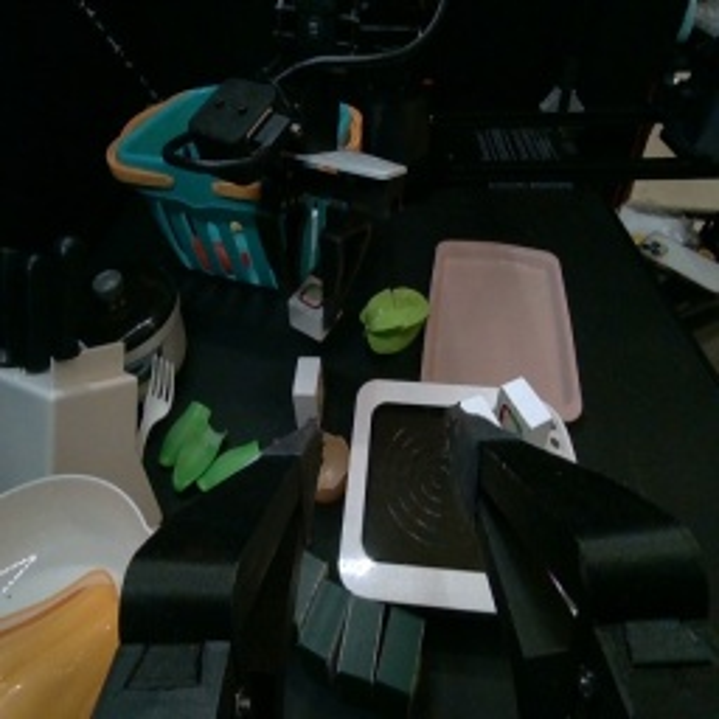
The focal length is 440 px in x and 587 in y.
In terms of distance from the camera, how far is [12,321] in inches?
11.18

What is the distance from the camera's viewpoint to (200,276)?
1.872 ft

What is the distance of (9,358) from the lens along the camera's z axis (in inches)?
11.56

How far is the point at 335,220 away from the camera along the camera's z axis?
315 millimetres
